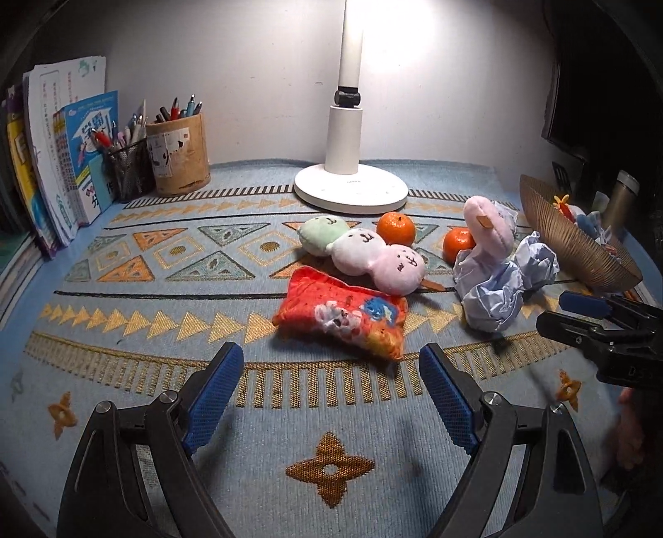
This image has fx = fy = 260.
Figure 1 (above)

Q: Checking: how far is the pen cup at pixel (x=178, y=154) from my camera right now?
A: 11.4 inches
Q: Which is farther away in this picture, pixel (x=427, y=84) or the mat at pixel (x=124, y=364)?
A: pixel (x=427, y=84)
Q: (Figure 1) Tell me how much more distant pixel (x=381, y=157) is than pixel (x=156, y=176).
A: 4.2 inches
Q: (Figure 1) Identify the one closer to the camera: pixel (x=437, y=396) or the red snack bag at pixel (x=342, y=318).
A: pixel (x=437, y=396)
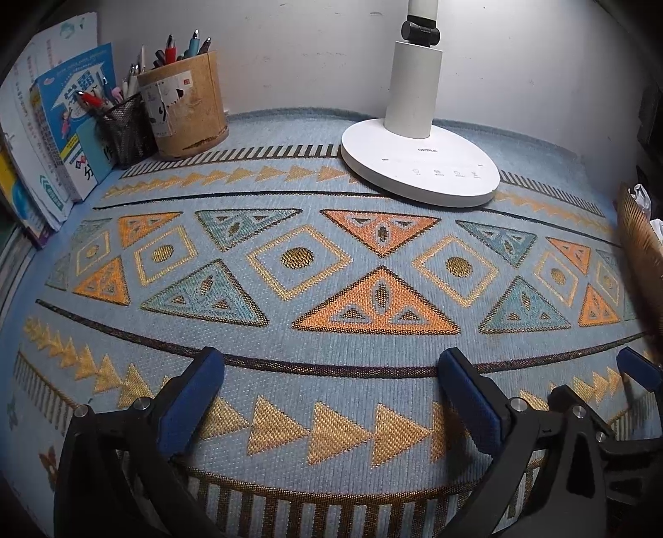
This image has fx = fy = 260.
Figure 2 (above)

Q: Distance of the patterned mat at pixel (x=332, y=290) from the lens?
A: 5.4 inches
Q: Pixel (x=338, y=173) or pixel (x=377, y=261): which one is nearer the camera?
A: pixel (x=377, y=261)
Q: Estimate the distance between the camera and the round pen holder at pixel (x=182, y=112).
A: 7.7 inches
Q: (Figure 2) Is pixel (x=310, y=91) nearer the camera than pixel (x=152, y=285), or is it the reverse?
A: pixel (x=152, y=285)
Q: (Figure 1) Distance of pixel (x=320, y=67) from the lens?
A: 11.8 inches
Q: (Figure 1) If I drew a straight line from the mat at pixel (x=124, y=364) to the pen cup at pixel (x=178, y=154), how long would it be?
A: 11.6 inches
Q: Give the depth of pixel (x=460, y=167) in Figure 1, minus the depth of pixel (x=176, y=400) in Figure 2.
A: 13.9 inches
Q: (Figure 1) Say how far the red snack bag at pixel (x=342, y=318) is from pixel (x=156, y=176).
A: 14.3 inches
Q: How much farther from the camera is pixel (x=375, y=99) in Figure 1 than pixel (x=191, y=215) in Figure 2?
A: 6.5 inches
